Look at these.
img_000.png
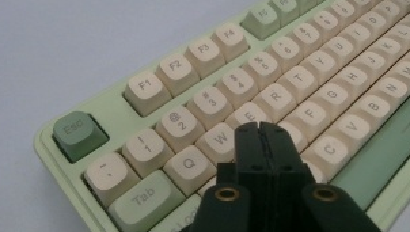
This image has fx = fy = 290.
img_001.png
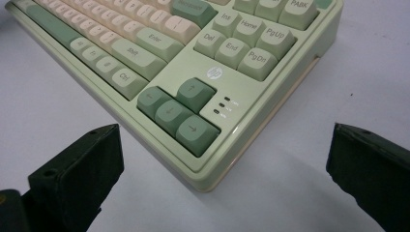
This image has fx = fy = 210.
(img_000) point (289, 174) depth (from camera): 7 cm
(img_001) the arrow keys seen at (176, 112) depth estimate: 12 cm
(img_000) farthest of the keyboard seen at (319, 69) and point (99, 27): point (99, 27)
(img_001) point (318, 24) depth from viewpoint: 13 cm
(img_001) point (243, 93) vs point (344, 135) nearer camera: point (344, 135)
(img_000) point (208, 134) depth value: 13 cm
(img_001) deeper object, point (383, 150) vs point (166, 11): point (166, 11)
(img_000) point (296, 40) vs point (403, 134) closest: point (403, 134)
